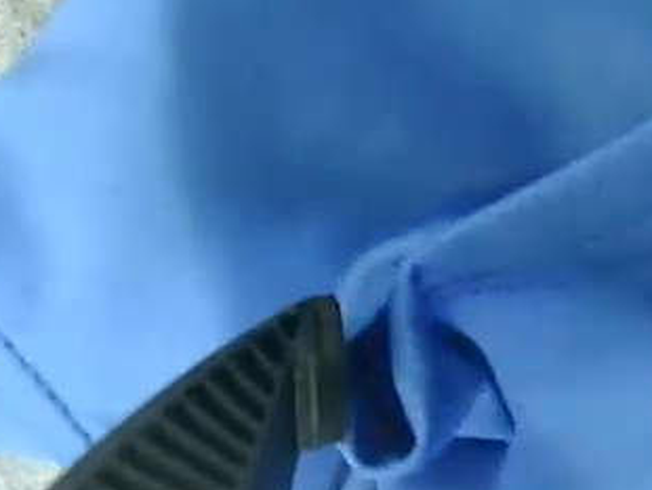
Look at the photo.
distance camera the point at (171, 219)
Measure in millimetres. 139 millimetres.
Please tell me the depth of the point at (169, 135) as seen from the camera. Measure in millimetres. Close to 138 millimetres.
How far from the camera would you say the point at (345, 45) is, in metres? 0.13 metres, roughly.
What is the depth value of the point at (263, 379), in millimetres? Around 113 millimetres.
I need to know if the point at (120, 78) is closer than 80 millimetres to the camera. nope
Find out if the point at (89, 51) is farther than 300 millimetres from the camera nope
